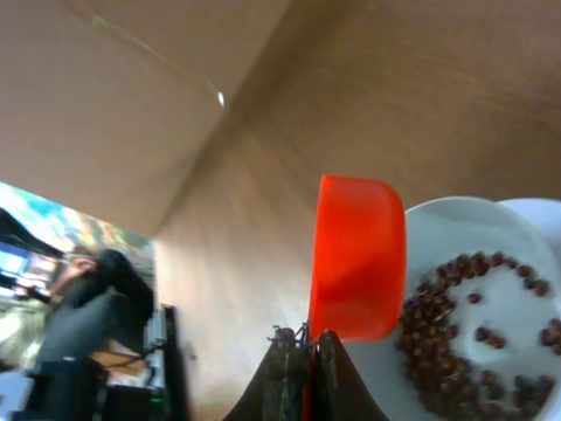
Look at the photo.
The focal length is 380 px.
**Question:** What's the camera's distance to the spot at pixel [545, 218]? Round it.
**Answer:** The depth is 0.18 m.

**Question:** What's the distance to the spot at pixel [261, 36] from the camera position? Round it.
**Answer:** The spot at pixel [261, 36] sits about 0.85 m away.

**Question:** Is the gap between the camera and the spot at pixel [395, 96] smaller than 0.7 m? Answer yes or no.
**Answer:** Yes

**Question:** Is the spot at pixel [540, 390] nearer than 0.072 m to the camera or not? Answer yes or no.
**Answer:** No

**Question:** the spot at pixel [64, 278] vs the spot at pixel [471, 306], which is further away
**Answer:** The spot at pixel [64, 278] is more distant.

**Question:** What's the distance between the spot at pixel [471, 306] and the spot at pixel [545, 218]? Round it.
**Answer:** ~0.06 m

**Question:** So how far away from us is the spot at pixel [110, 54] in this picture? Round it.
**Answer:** It's about 0.79 m away.

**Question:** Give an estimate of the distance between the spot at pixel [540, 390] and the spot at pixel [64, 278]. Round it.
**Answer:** That's roughly 2.13 m.

